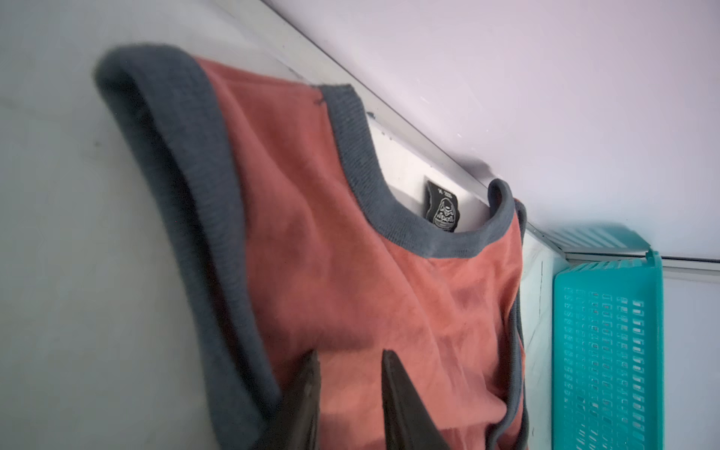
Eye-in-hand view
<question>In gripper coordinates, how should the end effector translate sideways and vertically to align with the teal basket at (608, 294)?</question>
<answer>31.6cm right; 12.9cm down</answer>
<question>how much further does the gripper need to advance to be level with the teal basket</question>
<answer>roughly 17.9cm</answer>
